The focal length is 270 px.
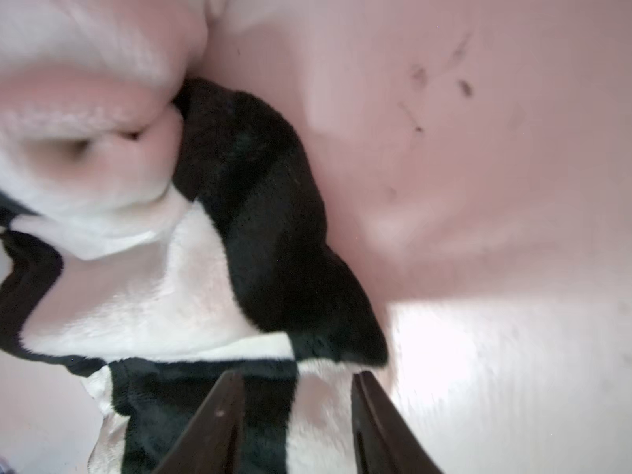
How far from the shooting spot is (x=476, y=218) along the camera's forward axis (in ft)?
0.30

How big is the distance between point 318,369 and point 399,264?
0.06m

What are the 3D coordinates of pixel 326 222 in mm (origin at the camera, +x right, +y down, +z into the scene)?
(4, -6, 111)

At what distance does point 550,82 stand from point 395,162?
45 mm

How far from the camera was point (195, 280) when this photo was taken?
112 millimetres

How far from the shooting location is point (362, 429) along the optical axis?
87 mm

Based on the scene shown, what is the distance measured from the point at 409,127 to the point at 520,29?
35mm

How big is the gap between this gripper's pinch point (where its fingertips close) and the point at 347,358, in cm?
2.7

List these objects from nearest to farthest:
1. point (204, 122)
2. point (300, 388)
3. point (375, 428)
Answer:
point (375, 428)
point (204, 122)
point (300, 388)

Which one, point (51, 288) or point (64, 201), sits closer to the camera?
point (64, 201)

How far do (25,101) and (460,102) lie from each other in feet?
0.41

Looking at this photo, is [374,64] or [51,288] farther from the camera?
[51,288]

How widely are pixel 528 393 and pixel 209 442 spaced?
113 millimetres

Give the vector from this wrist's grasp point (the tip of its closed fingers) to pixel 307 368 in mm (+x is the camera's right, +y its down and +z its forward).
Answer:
(-2, 8, 33)

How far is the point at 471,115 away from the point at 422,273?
0.05 metres

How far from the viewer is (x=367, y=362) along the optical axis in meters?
0.12

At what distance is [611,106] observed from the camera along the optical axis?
7.3cm

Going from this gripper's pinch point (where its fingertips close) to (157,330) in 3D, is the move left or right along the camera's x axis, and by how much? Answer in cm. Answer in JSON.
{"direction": "left", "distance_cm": 6.9}

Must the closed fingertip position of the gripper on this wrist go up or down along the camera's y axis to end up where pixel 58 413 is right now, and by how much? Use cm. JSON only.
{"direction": "down", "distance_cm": 13.6}

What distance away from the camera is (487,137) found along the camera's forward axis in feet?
0.28

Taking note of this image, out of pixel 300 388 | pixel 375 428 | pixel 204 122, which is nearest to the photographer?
pixel 375 428

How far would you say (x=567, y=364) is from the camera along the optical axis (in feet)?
0.31

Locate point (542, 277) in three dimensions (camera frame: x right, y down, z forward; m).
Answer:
(0.075, 0.012, 0.091)

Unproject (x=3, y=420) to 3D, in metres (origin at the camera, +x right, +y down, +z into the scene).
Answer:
(-0.467, 0.256, 0.379)

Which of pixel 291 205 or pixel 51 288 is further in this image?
pixel 51 288

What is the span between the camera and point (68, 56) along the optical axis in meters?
0.07

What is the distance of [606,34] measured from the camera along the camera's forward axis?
7.0 centimetres
